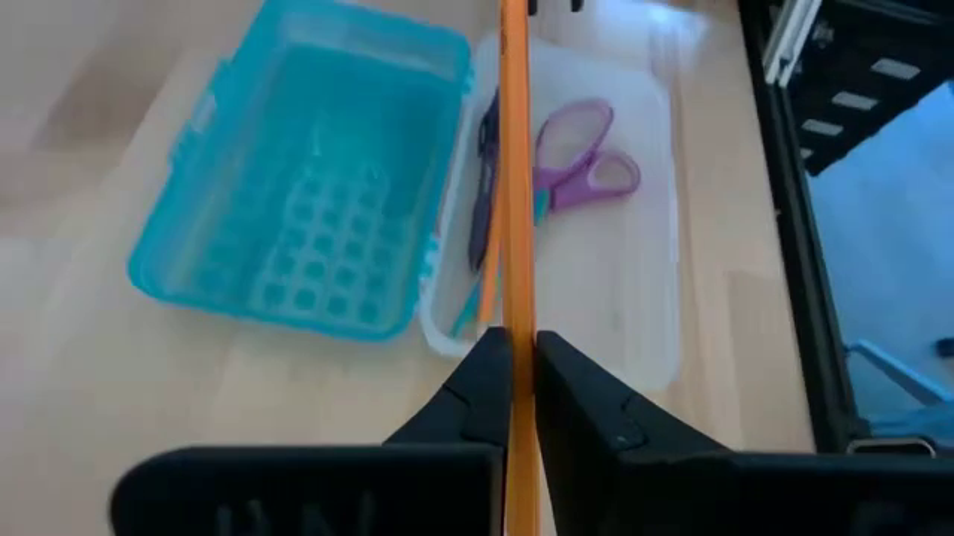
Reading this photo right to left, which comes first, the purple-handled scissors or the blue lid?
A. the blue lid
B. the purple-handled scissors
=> B.
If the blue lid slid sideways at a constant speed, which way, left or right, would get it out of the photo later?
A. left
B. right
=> B.
